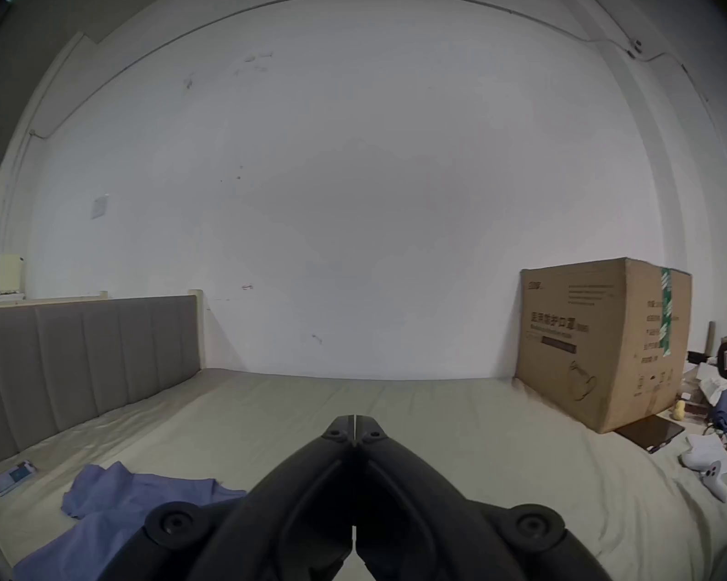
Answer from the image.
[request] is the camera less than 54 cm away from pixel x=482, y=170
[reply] No.
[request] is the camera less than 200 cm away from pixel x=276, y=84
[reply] Yes.
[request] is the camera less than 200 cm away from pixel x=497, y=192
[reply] Yes.
